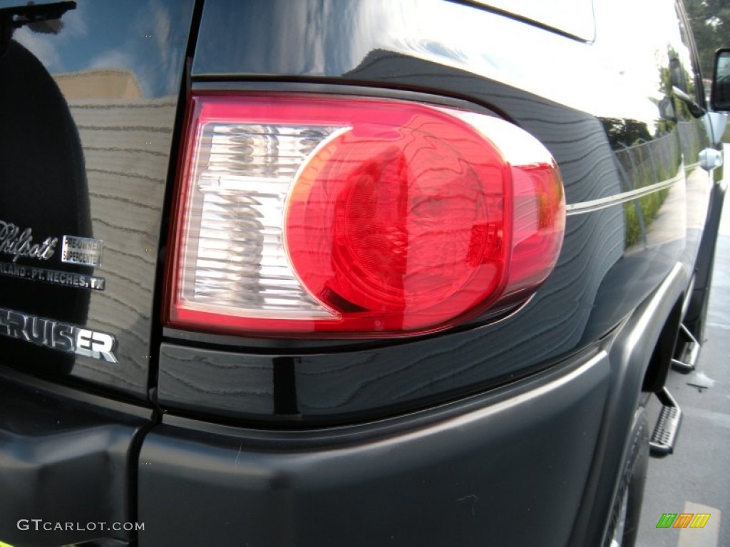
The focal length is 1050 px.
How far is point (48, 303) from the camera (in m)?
0.966
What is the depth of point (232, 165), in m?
0.893
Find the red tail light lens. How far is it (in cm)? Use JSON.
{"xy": [358, 217], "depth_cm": 89.6}
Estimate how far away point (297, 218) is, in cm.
89.1
